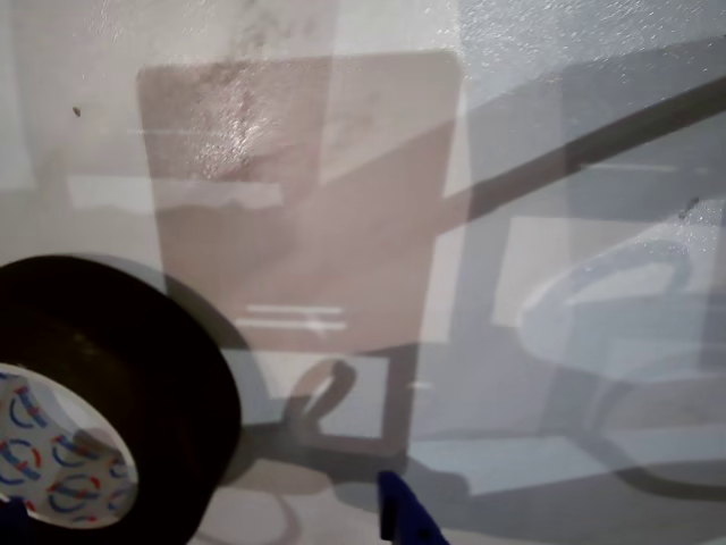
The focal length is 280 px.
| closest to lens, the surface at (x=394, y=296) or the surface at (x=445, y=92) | The surface at (x=445, y=92). |
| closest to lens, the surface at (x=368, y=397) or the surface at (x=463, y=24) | The surface at (x=463, y=24). |
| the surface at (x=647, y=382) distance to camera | 9.6 centimetres. |
